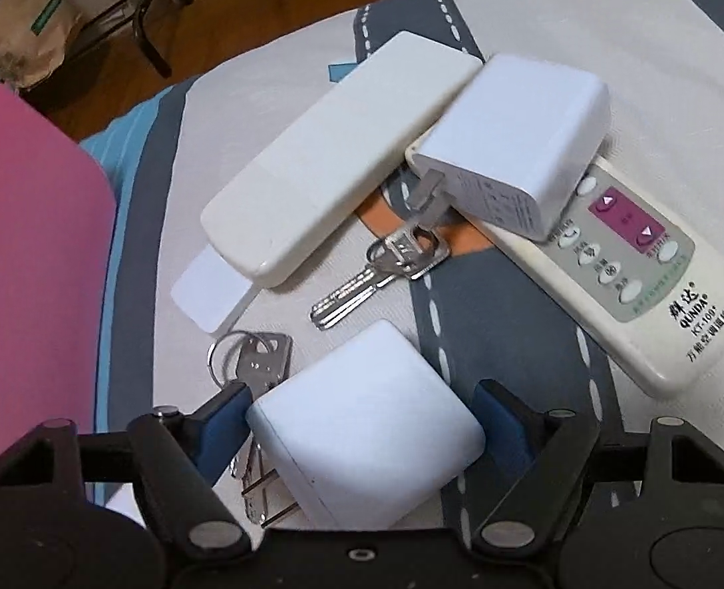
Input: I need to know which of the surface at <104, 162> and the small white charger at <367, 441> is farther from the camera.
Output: The surface at <104, 162>
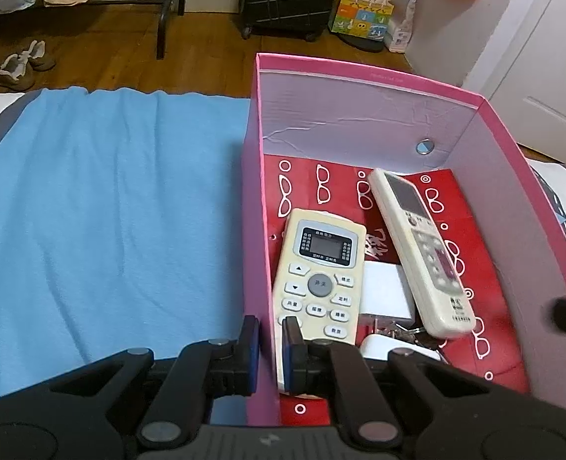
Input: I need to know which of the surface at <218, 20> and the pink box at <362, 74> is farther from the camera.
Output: The surface at <218, 20>
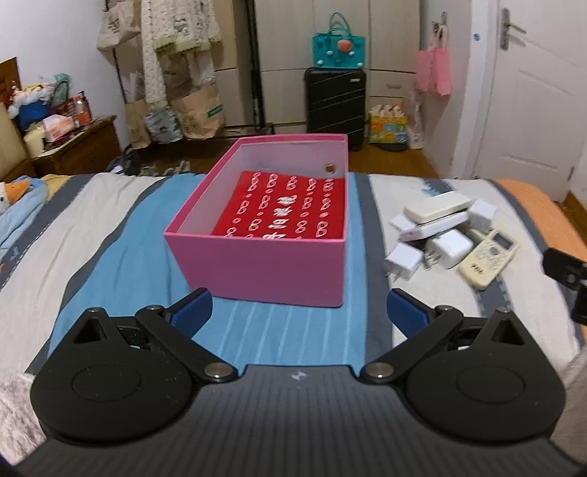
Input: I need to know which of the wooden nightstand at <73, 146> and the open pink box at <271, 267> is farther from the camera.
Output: The wooden nightstand
